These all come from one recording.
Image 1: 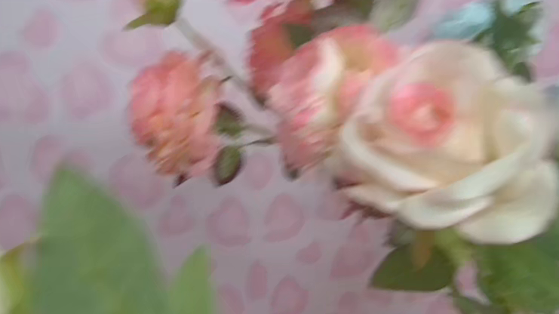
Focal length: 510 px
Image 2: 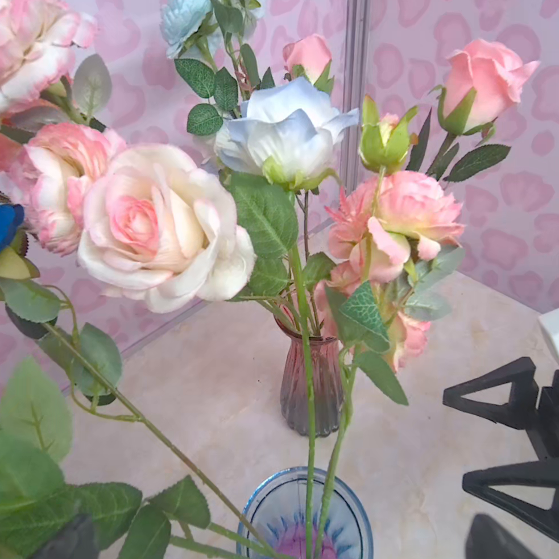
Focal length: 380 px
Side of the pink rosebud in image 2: right.
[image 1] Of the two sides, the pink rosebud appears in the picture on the left.
